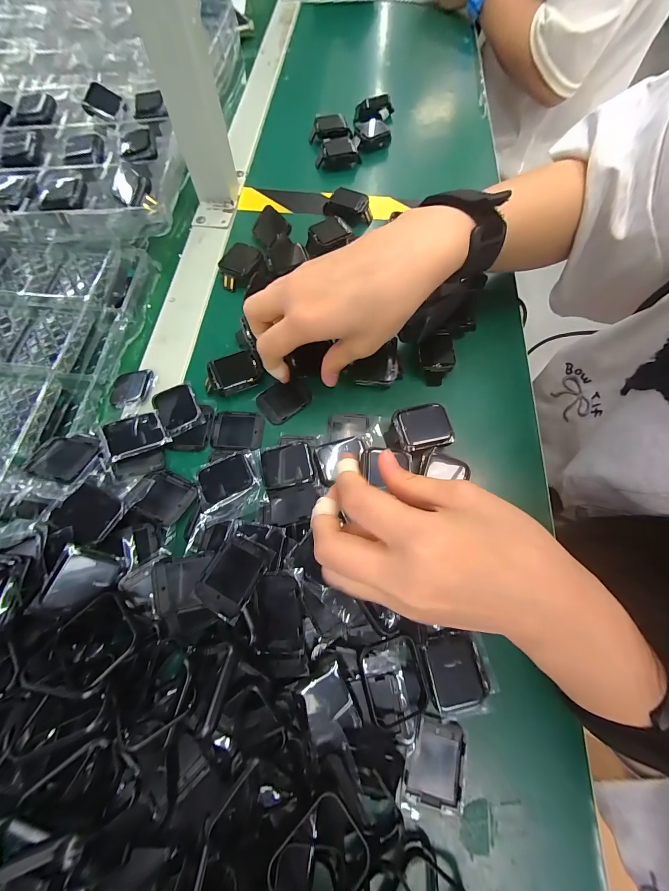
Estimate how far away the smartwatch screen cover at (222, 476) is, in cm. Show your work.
Edges: (200, 490), (251, 465)
Physical size ≈ 4.2 cm
Apparent size = √((251 - 200)² + (490 - 465)²) = 57 px
Focal length ≈ 320 px
Depth = focal length · physical size / apparent size = 320 · 4.2 / 57 = 23.6 cm
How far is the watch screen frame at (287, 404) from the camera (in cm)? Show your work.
Edges: (261, 414), (306, 382)
Physical size ≈ 4.6 cm
Apparent size = √((306 - 261)² + (414 - 382)²) = 55 px
Depth = focal length · physical size / apparent size = 320 · 4.6 / 55 = 26.8 cm
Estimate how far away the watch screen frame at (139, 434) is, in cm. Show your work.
Edges: (106, 445), (162, 426)
Physical size ≈ 4.4 cm
Apparent size = √((162 - 106)² + (445 - 426)²) = 59 px
Depth = focal length · physical size / apparent size = 320 · 4.4 / 59 = 23.9 cm
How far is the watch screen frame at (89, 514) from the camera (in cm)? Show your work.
Edges: (113, 494), (73, 541)
Physical size ≈ 4.0 cm
Apparent size = √((113 - 73)² + (541 - 494)²) = 62 px
Depth = focal length · physical size / apparent size = 320 · 4.0 / 62 = 20.6 cm
